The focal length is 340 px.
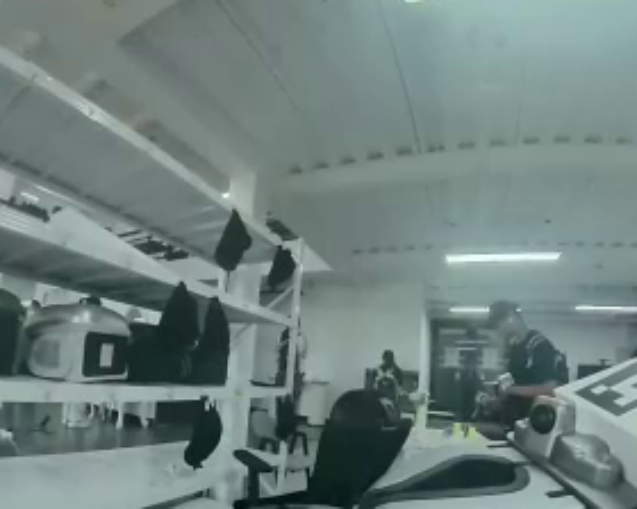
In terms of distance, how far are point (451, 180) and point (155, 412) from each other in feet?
13.210

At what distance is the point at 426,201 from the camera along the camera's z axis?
3432 mm

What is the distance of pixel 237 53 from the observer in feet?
6.409

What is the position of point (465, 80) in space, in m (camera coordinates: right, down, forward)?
(0.896, -1.089, 2.065)

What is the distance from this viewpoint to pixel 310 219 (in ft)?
12.346

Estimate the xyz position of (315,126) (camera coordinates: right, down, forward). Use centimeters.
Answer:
(-1.4, -95.2, 258.5)

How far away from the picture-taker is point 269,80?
2169 millimetres

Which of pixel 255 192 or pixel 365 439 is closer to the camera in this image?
pixel 365 439

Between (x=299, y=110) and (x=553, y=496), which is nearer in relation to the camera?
(x=553, y=496)

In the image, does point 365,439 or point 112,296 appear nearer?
point 365,439

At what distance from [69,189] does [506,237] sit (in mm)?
4209

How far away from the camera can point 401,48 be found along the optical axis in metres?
1.913

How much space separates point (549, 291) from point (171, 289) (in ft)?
20.144

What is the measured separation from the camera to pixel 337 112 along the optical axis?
2444 millimetres

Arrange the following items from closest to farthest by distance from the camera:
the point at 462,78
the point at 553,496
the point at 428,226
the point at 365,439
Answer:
the point at 553,496 → the point at 365,439 → the point at 462,78 → the point at 428,226

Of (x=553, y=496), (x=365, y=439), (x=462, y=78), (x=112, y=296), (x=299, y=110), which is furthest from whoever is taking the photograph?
(x=299, y=110)

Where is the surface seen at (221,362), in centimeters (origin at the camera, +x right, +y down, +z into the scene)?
(-47.2, 51.9, 157.2)

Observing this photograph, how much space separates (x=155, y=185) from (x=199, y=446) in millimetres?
1086

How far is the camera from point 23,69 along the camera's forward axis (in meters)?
0.724

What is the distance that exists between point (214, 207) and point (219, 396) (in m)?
0.857

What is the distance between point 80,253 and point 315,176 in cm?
244.4

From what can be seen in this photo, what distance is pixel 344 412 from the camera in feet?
3.820

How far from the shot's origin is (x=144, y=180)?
132.6 centimetres
